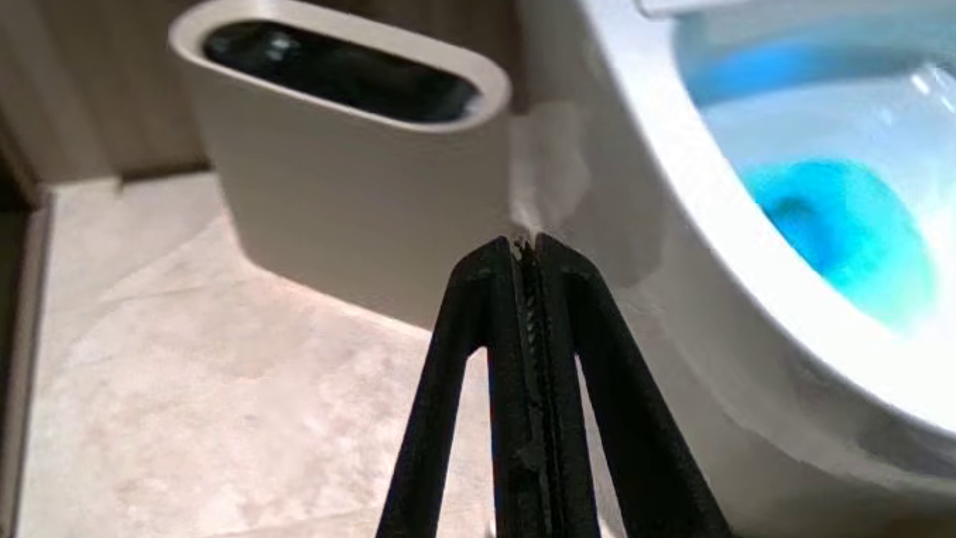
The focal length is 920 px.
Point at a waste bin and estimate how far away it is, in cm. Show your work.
Location: (346, 171)
Opposite edges: (193, 104), (511, 211)
Size in pixels = √((511 - 193)² + (211 - 104)²) = 336 px
Actual size ≈ 32.2 cm
Distance from the camera = focal length · actual size / size in pixels = 920 · 32.2 / 336 = 88.2 cm
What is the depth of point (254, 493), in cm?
91.8
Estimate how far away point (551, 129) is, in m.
0.875
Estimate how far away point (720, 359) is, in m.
0.617
